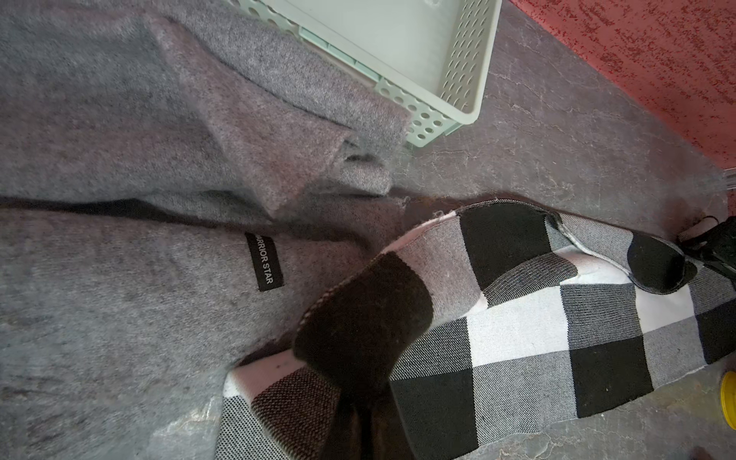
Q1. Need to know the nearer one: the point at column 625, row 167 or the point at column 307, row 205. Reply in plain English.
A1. The point at column 307, row 205 is closer.

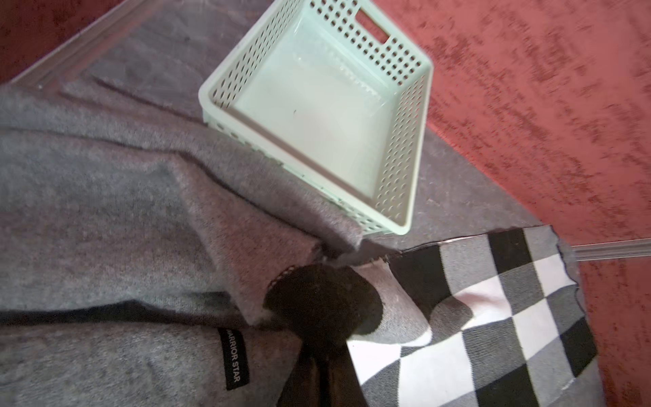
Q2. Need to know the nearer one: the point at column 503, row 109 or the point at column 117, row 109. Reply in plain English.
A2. The point at column 117, row 109 is closer.

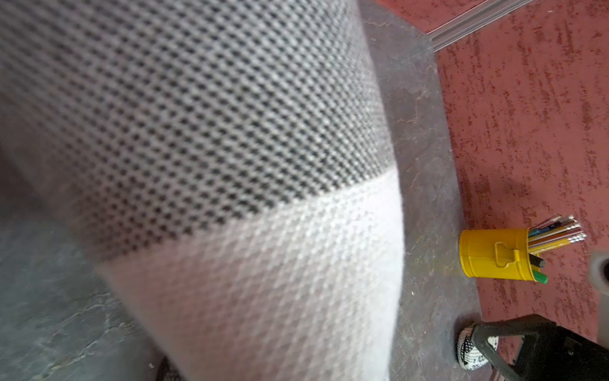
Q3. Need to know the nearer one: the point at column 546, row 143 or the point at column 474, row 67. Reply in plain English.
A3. The point at column 546, row 143 is closer.

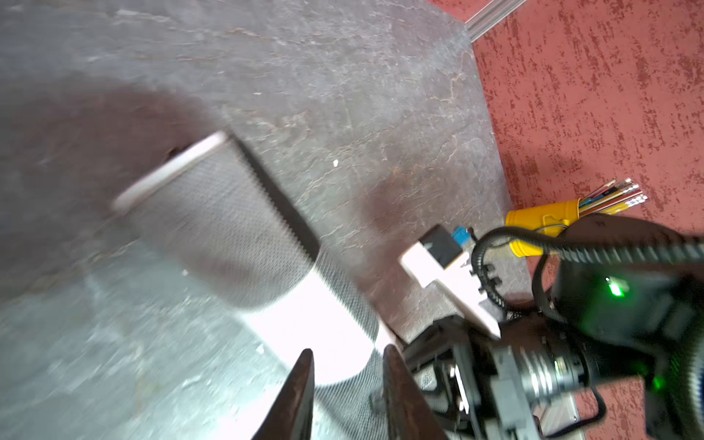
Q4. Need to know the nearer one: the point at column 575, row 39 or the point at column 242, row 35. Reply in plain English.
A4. The point at column 242, row 35 is closer.

